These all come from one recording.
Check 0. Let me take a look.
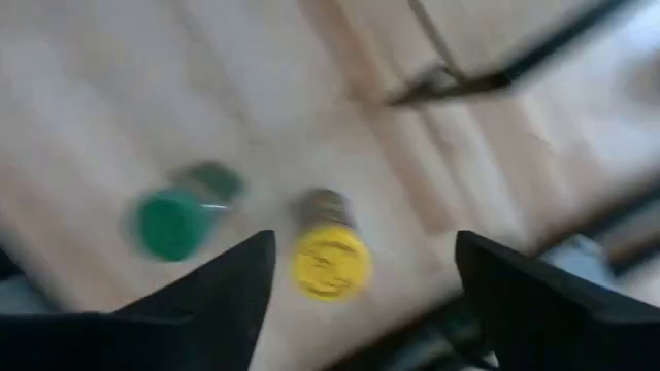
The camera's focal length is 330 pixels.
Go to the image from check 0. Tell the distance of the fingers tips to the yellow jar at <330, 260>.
97 mm
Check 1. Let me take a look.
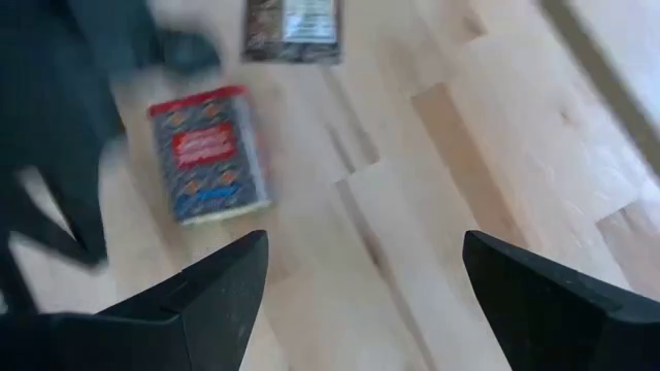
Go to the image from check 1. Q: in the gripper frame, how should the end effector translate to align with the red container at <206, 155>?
Left by 93 mm, up by 1 mm
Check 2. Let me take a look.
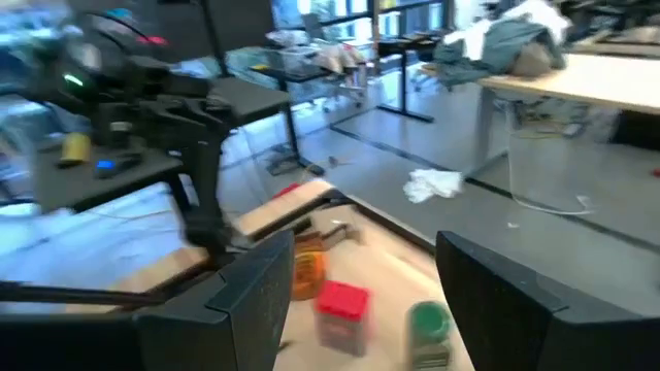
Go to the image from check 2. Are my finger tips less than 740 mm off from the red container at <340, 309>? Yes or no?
Yes
